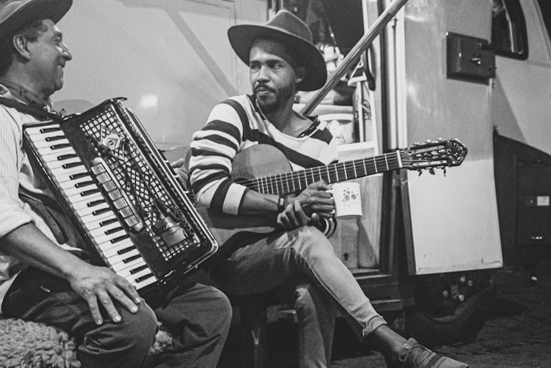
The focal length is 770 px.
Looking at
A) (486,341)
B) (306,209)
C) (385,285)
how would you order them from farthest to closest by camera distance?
(486,341)
(385,285)
(306,209)

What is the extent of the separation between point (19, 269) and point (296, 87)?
1.75m

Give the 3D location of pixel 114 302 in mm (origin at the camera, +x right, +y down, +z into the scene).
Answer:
(-469, 344, 2228)

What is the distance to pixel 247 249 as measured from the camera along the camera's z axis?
3156 mm

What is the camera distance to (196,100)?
3.70 m

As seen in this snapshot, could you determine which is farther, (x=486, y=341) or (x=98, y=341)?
(x=486, y=341)

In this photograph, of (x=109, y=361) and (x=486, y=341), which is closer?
(x=109, y=361)

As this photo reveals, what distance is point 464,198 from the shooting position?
14.6 ft

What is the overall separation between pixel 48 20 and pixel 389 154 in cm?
141

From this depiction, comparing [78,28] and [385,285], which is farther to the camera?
[385,285]

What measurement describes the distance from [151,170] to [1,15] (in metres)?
0.78

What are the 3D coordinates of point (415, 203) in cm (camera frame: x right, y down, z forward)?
(76, 11, 422)

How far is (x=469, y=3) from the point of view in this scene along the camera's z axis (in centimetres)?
463

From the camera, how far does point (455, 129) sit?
4488mm

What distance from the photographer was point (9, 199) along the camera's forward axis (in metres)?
2.26

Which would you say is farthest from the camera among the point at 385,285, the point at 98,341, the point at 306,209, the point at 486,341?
the point at 486,341

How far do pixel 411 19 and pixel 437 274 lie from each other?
1476mm

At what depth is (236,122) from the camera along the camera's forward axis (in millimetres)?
3341

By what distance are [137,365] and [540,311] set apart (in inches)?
189

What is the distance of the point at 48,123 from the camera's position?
2449 mm

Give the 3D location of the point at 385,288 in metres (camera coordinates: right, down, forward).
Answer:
(0.59, 0.56, 4.15)

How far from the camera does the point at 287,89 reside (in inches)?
138

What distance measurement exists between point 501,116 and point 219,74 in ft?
7.32
